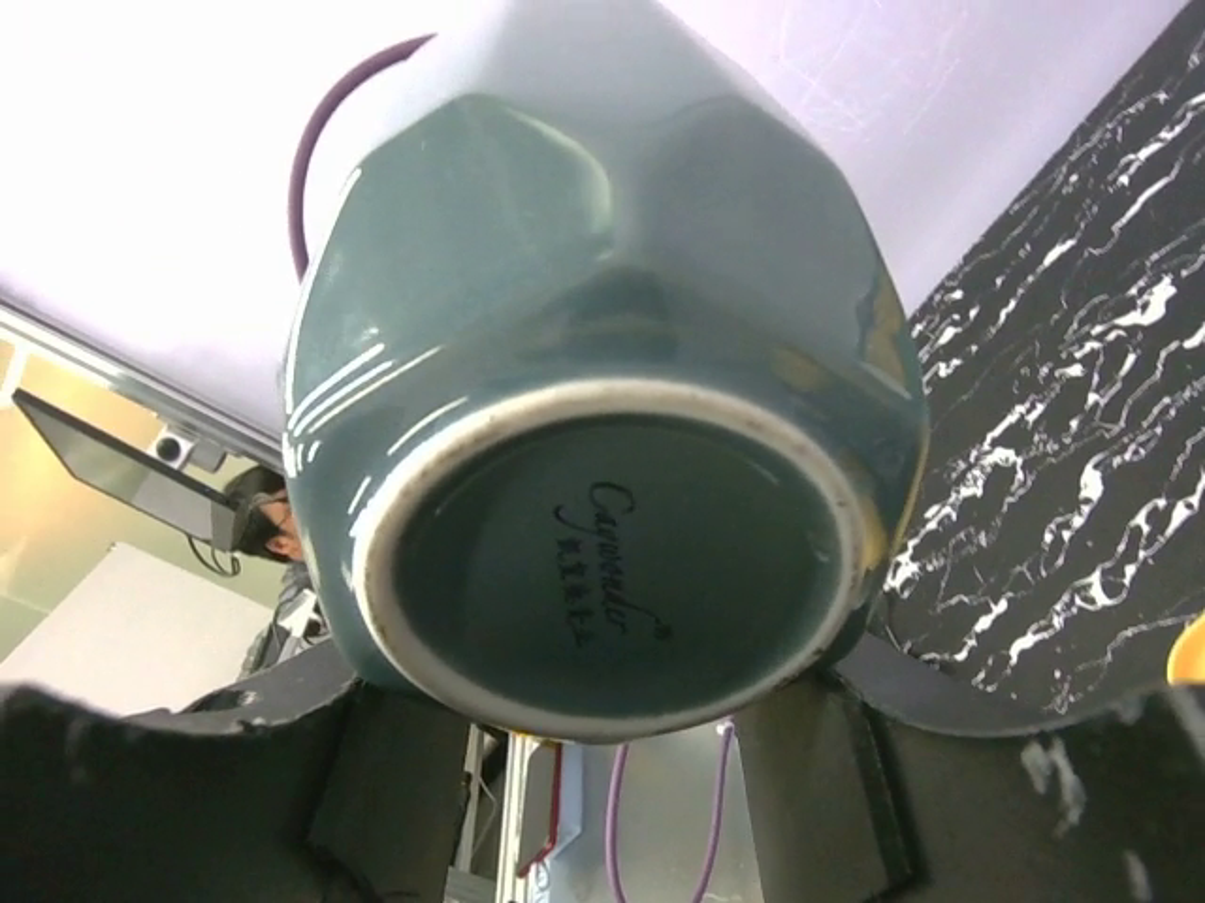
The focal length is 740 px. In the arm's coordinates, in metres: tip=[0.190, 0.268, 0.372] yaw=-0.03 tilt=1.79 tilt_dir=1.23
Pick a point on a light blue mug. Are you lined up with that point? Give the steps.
Light blue mug: pixel (605, 443)
Going straight down, the gripper lands: right of the picture
Error right in the picture ≈ 0.046 m (measured parallel to the ground, though from here the point appears left of the landing spot)
Error up in the picture ≈ -0.060 m
Picture right, in the arm's axes = (cos(yaw), sin(yaw)) = (cos(-0.03), sin(-0.03)) = (1.000, -0.030)
Picture up, in the arm's axes = (-sin(yaw), cos(yaw)) = (0.030, 1.000)
Move = error right · picture right + error up · picture up = 0.046 · (1.000, -0.030) + (-0.060) · (0.030, 1.000) = (0.044, -0.061) m
Goal = tip + move = (0.190, 0.268) + (0.044, -0.061) = (0.234, 0.207) m
Distance to move = √(0.044² + (-0.061)²) = 0.075 m
Lined up (within 0.02 m)? 0.075 ≥ 0.02, so no
